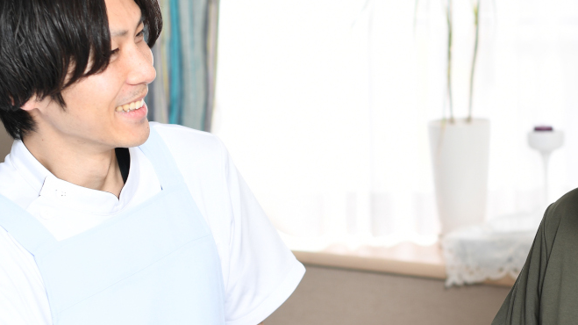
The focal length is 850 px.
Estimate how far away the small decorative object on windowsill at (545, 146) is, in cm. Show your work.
Edges: (562, 131), (545, 205)
True size ~ 28.8 cm
Size in pixels = sqrt((562 - 545)**2 + (205 - 131)**2) = 76 px
Depth = focal length * true size / size in pixels = 850 * 28.8 / 76 = 322.1 cm
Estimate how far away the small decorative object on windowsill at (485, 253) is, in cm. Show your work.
Edges: (440, 243), (536, 230)
True size ~ 37.9 cm
Size in pixels = sqrt((536 - 440)**2 + (243 - 230)**2) = 97 px
Depth = focal length * true size / size in pixels = 850 * 37.9 / 97 = 332.1 cm
